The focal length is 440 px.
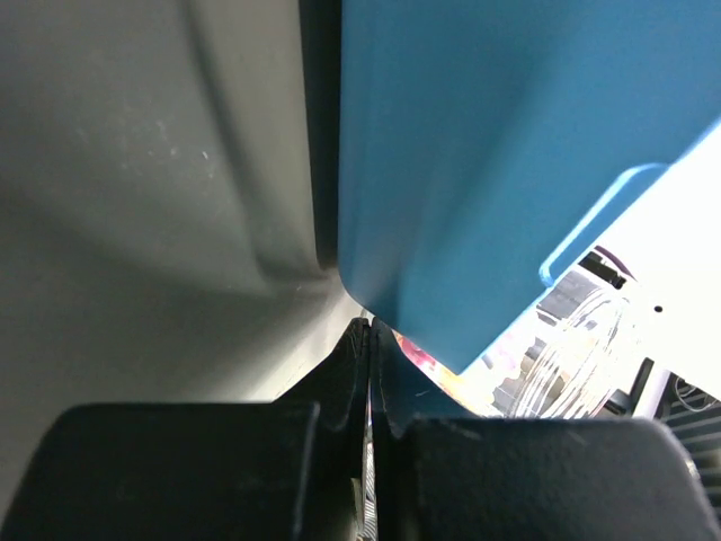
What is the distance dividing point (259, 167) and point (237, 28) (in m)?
0.022

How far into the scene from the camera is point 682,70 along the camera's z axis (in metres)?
0.039

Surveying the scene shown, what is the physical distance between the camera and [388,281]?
0.096m

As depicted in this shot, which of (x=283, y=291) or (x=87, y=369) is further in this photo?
(x=283, y=291)

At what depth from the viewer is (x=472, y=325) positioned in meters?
0.086

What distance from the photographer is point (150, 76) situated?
0.134 feet

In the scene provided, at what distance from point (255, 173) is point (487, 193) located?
3.4cm

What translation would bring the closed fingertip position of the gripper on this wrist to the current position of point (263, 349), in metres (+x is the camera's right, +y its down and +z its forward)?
(-0.027, 0.001, -0.037)

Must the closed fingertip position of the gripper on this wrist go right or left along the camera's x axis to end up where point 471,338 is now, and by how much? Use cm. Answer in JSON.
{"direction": "right", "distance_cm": 2.1}

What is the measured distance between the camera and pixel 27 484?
0.031 metres

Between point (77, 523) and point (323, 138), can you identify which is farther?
point (323, 138)

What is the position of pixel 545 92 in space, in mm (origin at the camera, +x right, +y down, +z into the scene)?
(19, -19, 46)

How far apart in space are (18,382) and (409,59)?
5.9cm

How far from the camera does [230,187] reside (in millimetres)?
62

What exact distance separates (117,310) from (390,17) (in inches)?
1.93

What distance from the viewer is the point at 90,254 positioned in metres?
0.047

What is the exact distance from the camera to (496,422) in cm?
3.3

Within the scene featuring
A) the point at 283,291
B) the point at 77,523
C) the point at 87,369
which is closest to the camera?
the point at 77,523

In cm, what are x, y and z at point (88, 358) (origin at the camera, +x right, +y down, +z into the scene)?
(-3.6, 1.1, 5.6)

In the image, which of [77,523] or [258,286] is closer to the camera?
[77,523]

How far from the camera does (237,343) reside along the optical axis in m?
0.095

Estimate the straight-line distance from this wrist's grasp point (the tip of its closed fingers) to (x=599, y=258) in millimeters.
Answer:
391

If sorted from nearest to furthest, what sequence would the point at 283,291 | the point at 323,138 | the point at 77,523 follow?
1. the point at 77,523
2. the point at 323,138
3. the point at 283,291

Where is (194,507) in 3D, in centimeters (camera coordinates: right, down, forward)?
(-1.2, 1.6, 3.0)

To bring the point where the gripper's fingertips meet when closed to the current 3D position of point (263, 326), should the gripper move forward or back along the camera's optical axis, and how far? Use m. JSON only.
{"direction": "back", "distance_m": 0.047}

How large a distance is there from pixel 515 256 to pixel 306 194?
41 mm
